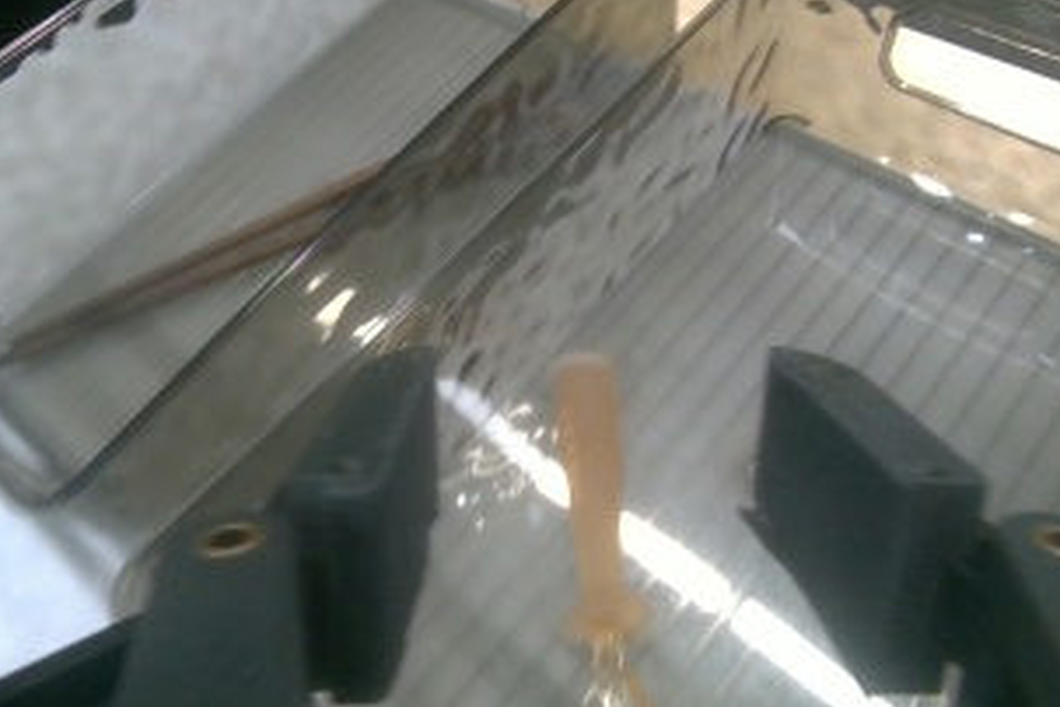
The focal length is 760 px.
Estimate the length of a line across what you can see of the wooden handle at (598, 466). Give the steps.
Physical size ≈ 8.6 cm
Edge pixels: (592, 354), (607, 633)
Size in the image = √((607 − 592)² + (633 − 354)²) = 279 px
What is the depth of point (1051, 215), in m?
0.242
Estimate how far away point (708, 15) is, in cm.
21.5
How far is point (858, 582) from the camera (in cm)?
7.9
